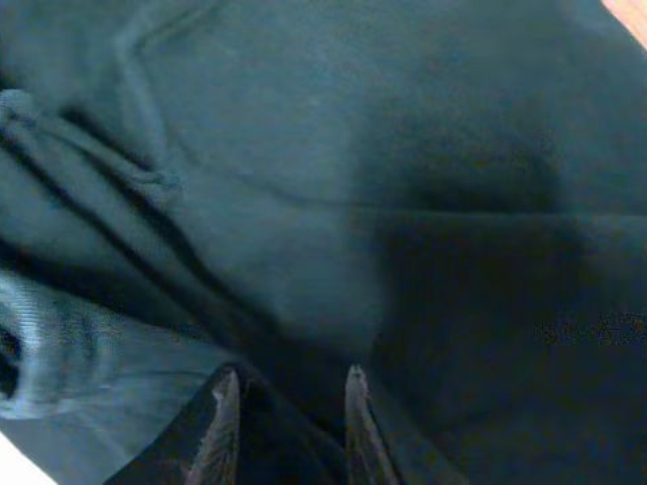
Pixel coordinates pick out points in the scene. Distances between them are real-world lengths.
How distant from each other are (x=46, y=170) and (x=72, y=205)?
1.2 centimetres

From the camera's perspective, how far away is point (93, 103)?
0.122 m

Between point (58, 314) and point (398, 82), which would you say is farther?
point (398, 82)

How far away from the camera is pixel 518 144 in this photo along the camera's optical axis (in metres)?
0.149

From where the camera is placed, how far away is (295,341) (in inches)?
4.55

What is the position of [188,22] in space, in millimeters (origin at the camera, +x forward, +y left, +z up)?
(135, 43, 70)

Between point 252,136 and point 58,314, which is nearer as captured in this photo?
point 58,314

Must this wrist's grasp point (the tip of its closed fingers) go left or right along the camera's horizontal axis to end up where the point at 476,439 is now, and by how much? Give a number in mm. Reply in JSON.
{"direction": "right", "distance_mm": 48}

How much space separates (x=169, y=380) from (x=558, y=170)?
13.6 centimetres

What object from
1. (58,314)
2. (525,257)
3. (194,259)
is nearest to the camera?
(58,314)

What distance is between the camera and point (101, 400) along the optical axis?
9.9 cm

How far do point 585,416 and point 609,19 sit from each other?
5.30 inches

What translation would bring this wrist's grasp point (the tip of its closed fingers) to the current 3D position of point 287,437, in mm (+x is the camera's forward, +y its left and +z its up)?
(11, 2, -13)

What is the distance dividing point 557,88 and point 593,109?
0.046 feet

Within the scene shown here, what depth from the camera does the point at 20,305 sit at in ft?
0.298

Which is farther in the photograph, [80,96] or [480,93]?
[480,93]

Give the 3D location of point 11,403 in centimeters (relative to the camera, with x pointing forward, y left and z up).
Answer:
(9.4, 7.1, -3.7)

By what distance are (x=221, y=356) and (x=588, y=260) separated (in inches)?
4.48

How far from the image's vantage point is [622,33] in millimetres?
159

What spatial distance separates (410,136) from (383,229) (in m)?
0.034

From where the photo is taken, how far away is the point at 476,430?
0.122 metres

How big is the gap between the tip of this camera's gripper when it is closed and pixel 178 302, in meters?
0.039

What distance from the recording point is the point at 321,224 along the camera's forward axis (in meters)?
0.126

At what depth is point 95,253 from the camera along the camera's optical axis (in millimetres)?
108

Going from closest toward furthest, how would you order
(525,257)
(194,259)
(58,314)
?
(58,314) < (194,259) < (525,257)

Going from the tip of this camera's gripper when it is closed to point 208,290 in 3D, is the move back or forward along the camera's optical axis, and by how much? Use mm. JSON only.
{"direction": "forward", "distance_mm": 19}

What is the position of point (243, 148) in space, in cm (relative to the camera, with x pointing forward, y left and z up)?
(12.8, 2.4, 2.8)
